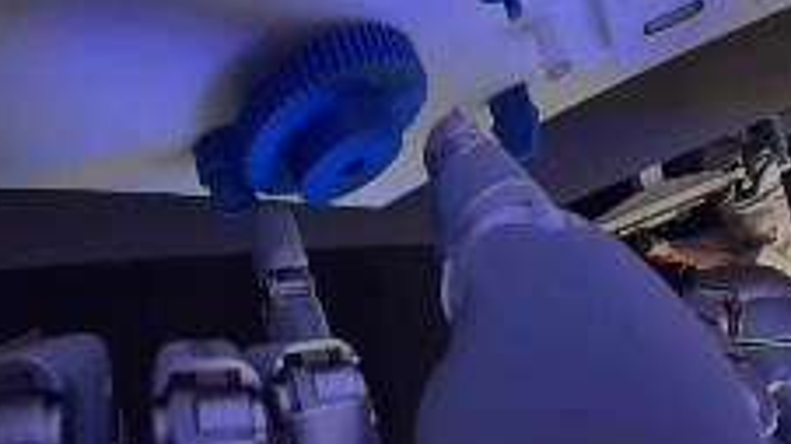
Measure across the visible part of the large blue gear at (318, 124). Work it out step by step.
Physical span ~ 5.6 cm
Edge pixels: (246, 173), (418, 58)
Span in pixels = sqrt((418 - 246)**2 + (173 - 58)**2) = 207 px
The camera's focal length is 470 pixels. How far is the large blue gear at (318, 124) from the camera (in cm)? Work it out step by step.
Depth = focal length * physical span / span in pixels = 470 * 5.6 / 207 = 12.7 cm
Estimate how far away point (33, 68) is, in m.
0.08
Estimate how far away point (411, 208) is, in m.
0.35
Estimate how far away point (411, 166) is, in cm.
24.9
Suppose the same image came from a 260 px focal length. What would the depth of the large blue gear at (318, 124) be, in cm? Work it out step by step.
Depth = focal length * physical span / span in pixels = 260 * 5.6 / 207 = 7.0 cm
